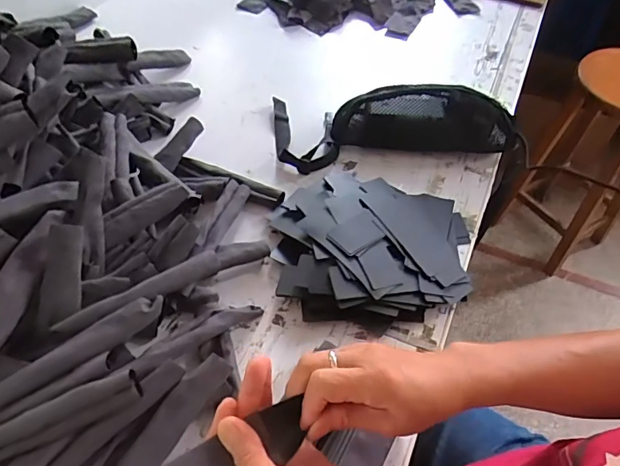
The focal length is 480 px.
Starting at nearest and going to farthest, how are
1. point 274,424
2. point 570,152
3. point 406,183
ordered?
1. point 274,424
2. point 406,183
3. point 570,152

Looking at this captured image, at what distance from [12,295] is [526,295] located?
143.4cm

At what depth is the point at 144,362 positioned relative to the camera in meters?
0.488

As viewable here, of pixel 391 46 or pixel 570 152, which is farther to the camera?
pixel 570 152

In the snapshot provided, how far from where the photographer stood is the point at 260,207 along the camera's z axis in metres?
0.694

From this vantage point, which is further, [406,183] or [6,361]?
[406,183]

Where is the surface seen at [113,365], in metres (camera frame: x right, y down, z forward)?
(-0.196, 0.133, 0.491)

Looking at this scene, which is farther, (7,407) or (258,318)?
(258,318)

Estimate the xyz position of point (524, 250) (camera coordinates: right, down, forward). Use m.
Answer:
(0.723, 0.058, 1.578)

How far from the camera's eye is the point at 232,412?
34.4 centimetres

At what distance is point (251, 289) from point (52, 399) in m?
0.242

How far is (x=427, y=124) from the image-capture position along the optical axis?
30.55 inches

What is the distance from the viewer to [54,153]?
608mm

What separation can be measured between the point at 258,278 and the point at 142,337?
15.4 cm

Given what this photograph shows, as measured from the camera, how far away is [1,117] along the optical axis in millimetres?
486

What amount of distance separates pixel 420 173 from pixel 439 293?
23.6 centimetres

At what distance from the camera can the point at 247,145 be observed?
30.60 inches

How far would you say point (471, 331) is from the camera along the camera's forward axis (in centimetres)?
143.5

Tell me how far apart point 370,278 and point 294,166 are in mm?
252

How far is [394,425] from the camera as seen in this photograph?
33.7cm

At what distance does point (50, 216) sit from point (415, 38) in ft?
2.645

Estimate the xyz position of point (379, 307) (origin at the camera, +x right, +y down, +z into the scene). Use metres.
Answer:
(0.083, 0.089, 0.563)

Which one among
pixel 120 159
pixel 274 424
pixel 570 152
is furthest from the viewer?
pixel 570 152
